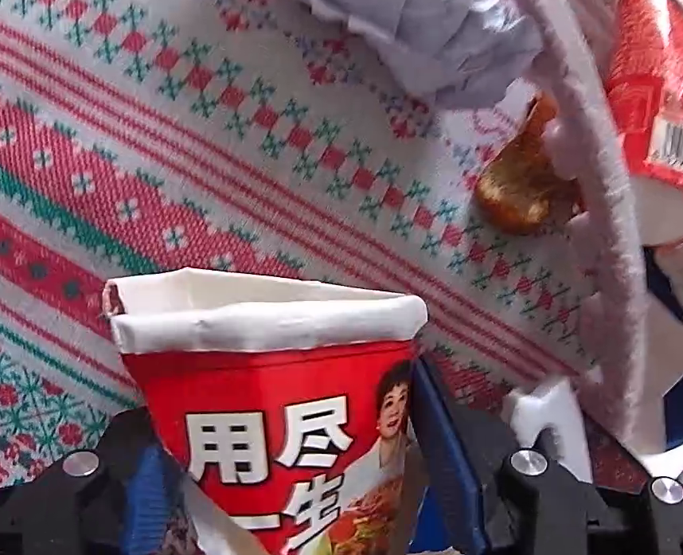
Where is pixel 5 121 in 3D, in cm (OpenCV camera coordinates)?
(-9.2, -4.2, 10.7)

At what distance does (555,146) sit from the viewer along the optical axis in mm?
121

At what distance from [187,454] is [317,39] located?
0.377 feet

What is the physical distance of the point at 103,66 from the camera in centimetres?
11.4

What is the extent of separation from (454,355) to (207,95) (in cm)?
10.6

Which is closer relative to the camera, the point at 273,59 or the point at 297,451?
the point at 297,451

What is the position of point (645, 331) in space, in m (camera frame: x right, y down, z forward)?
(0.092, 0.017, 0.127)

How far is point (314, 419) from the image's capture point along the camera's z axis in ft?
0.300

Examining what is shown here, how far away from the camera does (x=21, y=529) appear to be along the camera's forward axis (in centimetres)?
6.0

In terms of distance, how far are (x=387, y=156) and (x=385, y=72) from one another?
0.085ft

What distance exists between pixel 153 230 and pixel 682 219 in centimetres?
14.8

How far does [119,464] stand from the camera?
80 mm

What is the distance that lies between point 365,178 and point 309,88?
3.0 centimetres

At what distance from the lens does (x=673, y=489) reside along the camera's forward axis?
6.8cm

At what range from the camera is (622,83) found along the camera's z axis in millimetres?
129

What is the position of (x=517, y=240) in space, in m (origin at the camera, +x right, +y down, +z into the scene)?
(0.058, -0.011, 0.155)

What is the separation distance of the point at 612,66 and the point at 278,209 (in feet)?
0.401

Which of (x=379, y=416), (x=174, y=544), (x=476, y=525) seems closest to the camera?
(x=476, y=525)

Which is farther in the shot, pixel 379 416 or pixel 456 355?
pixel 456 355

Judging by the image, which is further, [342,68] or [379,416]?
[342,68]

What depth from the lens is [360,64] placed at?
13.5 centimetres

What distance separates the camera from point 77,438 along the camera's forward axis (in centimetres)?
11.7

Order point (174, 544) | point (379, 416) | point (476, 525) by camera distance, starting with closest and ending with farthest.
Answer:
point (476, 525), point (379, 416), point (174, 544)
